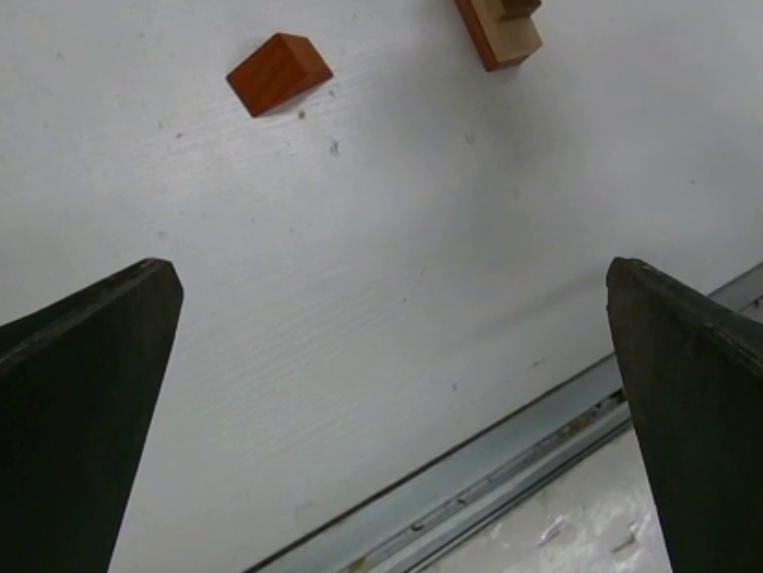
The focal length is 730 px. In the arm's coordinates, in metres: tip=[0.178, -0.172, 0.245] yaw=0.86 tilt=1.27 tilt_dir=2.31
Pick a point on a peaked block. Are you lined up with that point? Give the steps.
Peaked block: pixel (278, 73)
Where the gripper would land, going straight down: (234, 383)
Gap right in the picture ≈ 0.007 m
Gap up in the picture ≈ 0.167 m
Picture right, in the arm's axes = (cos(yaw), sin(yaw)) = (cos(0.86), sin(0.86)) = (0.652, 0.758)
Picture up, in the arm's axes = (-sin(yaw), cos(yaw)) = (-0.758, 0.652)
Move = gap right × picture right + gap up × picture up = 0.007 × (0.652, 0.758) + 0.167 × (-0.758, 0.652) = (-0.122, 0.114) m
Goal = tip + move = (0.178, -0.172) + (-0.122, 0.114) = (0.056, -0.058) m
Length of the move = √((-0.122)² + 0.114²) = 0.167 m
Lined up (within 0.02 m)? 0.167 ≥ 0.02, so no
